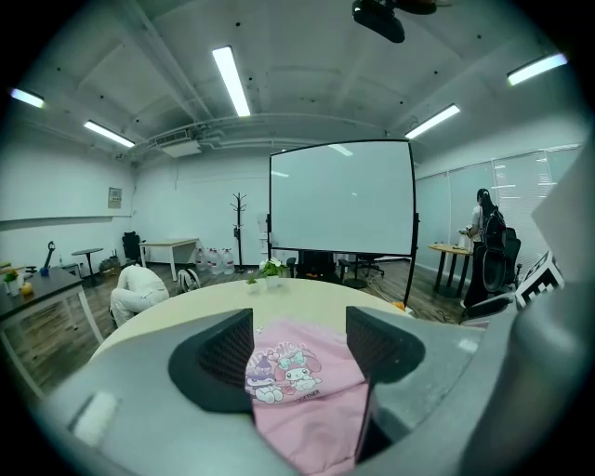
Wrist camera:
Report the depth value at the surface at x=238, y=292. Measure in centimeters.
60.5 centimeters.

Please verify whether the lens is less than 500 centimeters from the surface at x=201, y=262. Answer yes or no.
yes

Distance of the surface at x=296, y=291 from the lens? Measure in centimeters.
63.7 centimeters.

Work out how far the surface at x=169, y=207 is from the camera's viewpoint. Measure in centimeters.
279.9 centimeters or so.

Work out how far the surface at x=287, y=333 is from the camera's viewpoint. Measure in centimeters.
It's 35.7 centimeters away.

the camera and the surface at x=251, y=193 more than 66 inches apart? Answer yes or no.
yes

